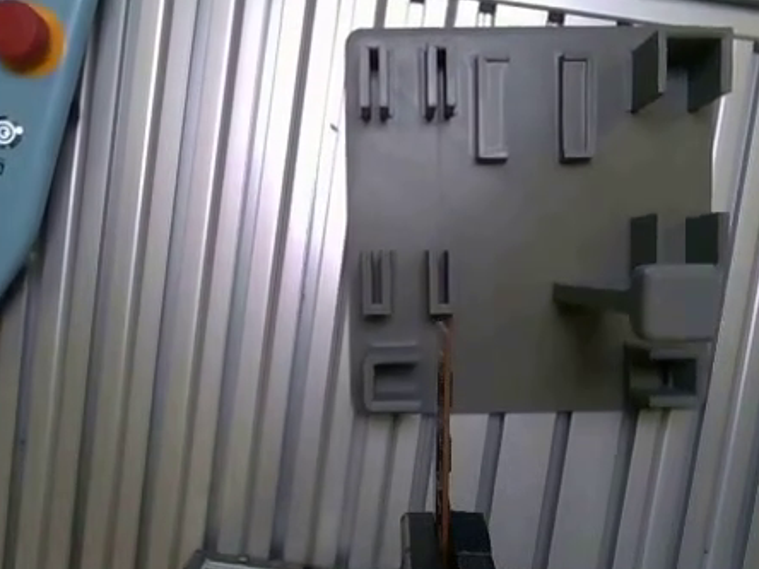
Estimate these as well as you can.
The grey holder tray is roughly 19.8cm across.
The estimated depth of the grey holder tray from the camera is 37.6cm.
The segment joining the red stop button seen at [14, 26] and the grey holder tray seen at [508, 151] has a length of 26.0cm.
